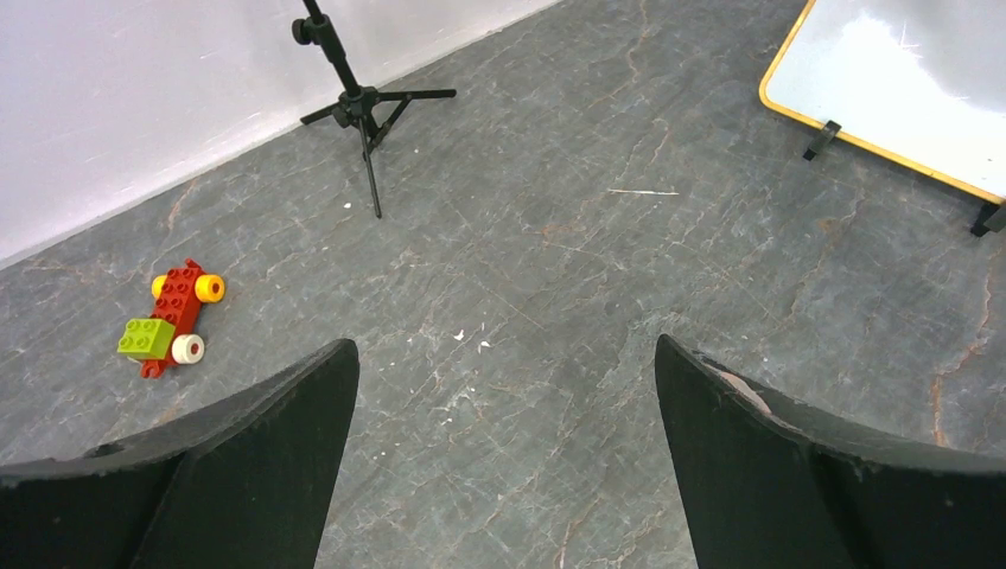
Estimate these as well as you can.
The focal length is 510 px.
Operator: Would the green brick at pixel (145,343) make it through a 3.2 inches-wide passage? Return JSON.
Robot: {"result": true}
